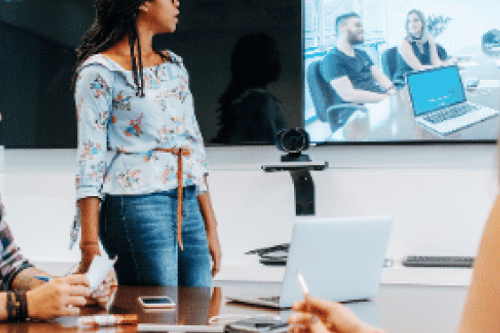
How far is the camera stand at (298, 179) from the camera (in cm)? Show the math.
Edge pixels: (262, 167), (326, 167)
True span ≈ 25.7 cm
Apparent span = 326 - 262 = 64 px
Focal length ≈ 940 px
Distance = focal length × true span / apparent span = 940 × 25.7 / 64 = 377.5 cm
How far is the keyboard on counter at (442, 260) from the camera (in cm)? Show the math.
Edge pixels: (401, 261), (474, 262)
True span ≈ 27.2 cm
Apparent span = √((474 - 401)² + (262 - 261)²) = 73 px
Distance = focal length × true span / apparent span = 940 × 27.2 / 73 = 350.2 cm
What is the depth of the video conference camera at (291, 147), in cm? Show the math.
Edge pixels: (293, 127), (293, 161)
True span ≈ 13.5 cm
Apparent span = 161 - 127 = 34 px
Distance = focal length × true span / apparent span = 940 × 13.5 / 34 = 373.2 cm
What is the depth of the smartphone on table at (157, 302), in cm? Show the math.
Edge pixels: (138, 303), (176, 303)
True span ≈ 8.0 cm
Apparent span = 176 - 138 = 38 px
Distance = focal length × true span / apparent span = 940 × 8.0 / 38 = 197.9 cm
